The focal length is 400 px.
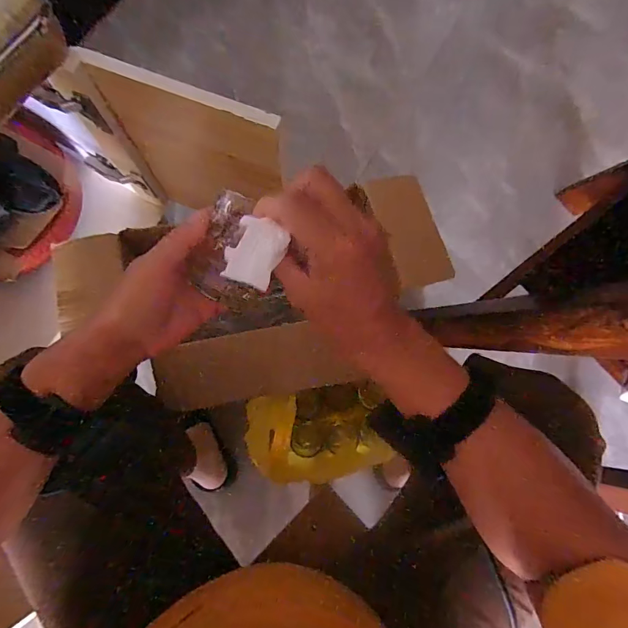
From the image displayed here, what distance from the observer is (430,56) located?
106.4 cm

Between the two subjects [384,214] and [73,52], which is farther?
[384,214]

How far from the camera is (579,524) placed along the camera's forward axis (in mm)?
266

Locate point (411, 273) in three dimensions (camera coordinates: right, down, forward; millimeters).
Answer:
(147, -62, 600)

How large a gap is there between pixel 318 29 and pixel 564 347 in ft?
3.41

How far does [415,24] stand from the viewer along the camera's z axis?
1095 mm

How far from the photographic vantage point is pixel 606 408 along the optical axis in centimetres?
79.2

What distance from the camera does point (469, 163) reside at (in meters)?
0.97

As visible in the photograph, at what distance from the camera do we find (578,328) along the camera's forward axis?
0.39 m

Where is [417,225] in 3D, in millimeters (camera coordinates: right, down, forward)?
(155, -132, 591)

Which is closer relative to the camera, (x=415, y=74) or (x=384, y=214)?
(x=384, y=214)

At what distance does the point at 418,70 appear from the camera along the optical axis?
3.432 feet

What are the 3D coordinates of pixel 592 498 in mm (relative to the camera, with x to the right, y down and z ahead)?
(188, 125, 268)

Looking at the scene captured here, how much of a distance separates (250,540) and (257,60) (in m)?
1.11

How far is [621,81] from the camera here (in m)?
1.00

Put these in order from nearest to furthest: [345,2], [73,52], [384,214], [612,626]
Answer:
[612,626], [73,52], [384,214], [345,2]

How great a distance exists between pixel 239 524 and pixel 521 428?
2.065 feet

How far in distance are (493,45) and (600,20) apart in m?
0.26

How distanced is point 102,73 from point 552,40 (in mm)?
1149

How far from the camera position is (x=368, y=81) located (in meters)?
1.02

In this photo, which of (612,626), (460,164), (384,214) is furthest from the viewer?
(460,164)

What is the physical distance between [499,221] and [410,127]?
322mm

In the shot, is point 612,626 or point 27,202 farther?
point 27,202
